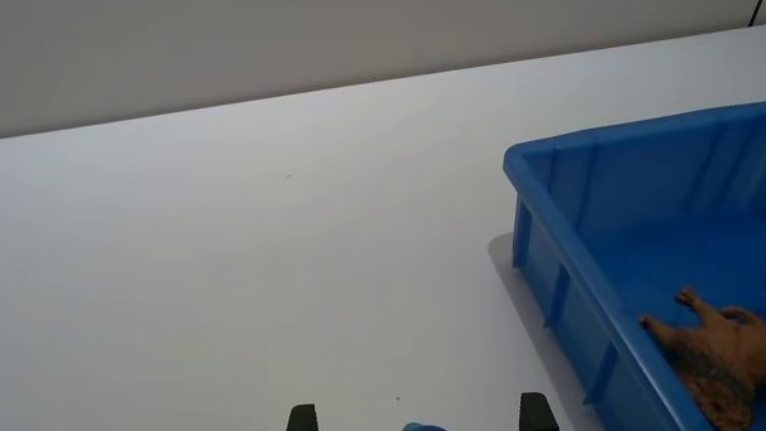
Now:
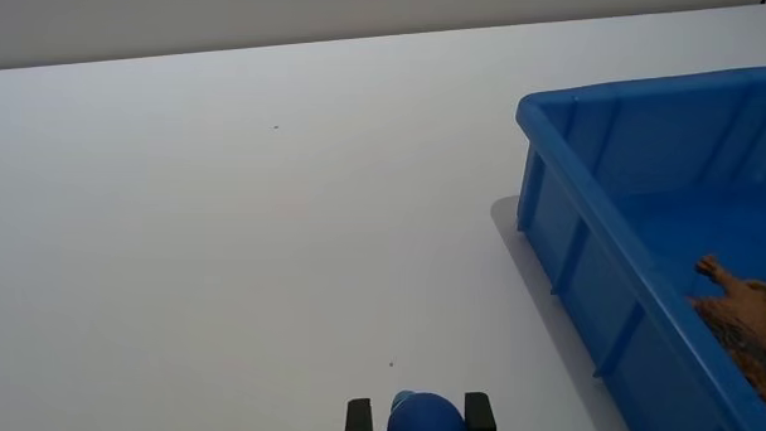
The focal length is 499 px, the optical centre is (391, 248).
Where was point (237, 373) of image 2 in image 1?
[260, 411]
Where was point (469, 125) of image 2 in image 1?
[467, 165]
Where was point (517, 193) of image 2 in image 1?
[511, 232]
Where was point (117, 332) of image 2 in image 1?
[153, 376]
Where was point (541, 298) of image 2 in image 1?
[535, 330]
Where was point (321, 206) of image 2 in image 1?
[332, 251]
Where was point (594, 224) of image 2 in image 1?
[571, 269]
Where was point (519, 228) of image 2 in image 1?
[514, 265]
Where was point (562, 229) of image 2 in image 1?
[549, 269]
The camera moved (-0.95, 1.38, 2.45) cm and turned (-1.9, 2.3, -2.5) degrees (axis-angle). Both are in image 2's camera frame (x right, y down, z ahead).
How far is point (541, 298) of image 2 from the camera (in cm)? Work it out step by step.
Match in image 1: (535, 330)
Lens distortion: small
Corrected for the turn = (535, 330) rotated by (1.9, -2.3, 2.5) degrees = (510, 318)
Parallax in x = 510 − 541 = -31 px
Pixels from centre = 510 − 391 = 119 px
Depth = (focal length × move right − pixels from centre × move ahead) ÷ parallax = (499 × (-0.95) − 119 × 2.45) ÷ (-31) = (-474.05 − 291.55) ÷ (-31) = -765.6 ÷ (-31) = 24.7 cm
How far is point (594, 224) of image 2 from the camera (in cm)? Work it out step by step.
Match in image 1: (571, 269)
Lens distortion: small
Corrected for the turn = (571, 269) rotated by (1.9, -2.3, 2.5) degrees = (548, 260)
Parallax in x = 548 − 594 = -46 px
Pixels from centre = 548 − 391 = 157 px
Depth = (focal length × move right − pixels from centre × move ahead) ÷ parallax = (499 × (-0.95) − 157 × 2.45) ÷ (-46) = (-474.05 − 384.65) ÷ (-46) = -858.7 ÷ (-46) = 18.7 cm
